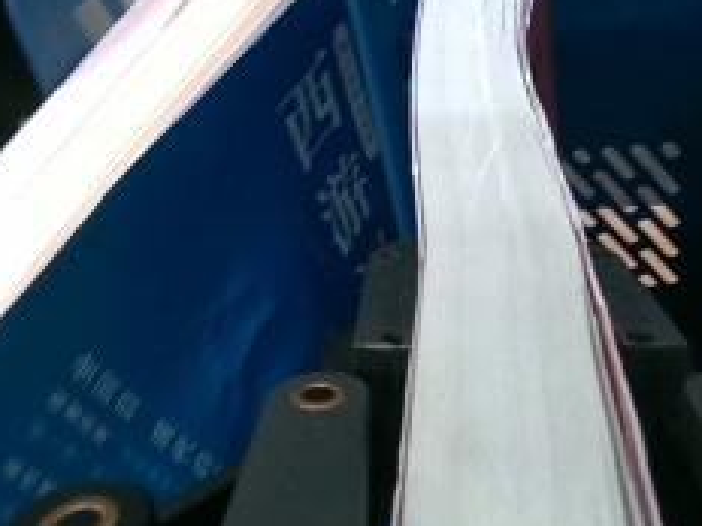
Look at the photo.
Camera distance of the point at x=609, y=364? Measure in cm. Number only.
7.1
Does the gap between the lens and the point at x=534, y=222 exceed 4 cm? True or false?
True.
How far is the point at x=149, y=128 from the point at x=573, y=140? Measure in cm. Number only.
16.4
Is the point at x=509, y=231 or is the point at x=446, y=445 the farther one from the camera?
point at x=509, y=231
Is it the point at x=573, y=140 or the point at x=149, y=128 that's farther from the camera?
point at x=573, y=140
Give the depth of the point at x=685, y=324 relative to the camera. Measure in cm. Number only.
30.0
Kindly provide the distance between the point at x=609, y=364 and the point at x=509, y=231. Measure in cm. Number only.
2.5
